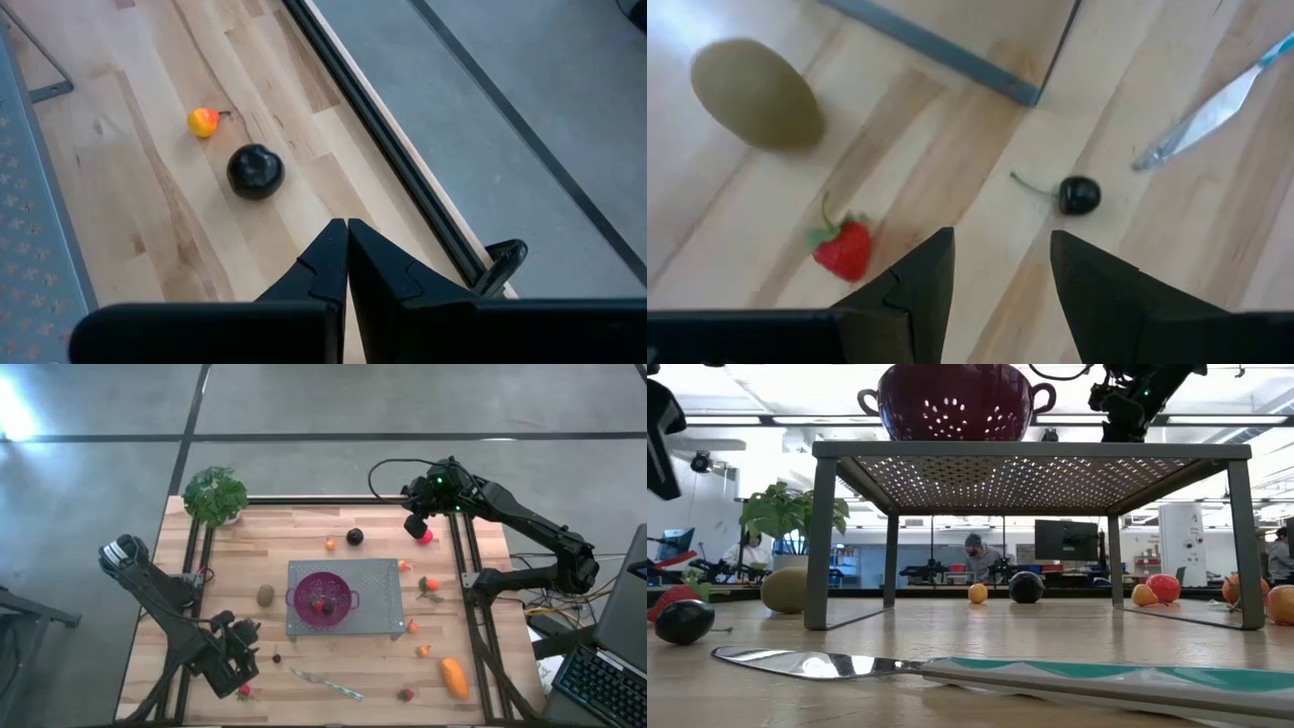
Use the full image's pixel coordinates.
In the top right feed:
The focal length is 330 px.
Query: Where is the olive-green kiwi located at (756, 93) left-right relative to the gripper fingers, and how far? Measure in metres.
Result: left by 0.126
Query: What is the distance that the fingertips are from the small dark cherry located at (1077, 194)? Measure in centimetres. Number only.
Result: 9.3
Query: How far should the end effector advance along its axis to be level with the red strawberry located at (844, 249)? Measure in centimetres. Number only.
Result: 5.5
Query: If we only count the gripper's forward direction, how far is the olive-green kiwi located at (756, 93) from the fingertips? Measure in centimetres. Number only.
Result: 8.3
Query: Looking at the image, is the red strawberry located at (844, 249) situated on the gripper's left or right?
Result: left
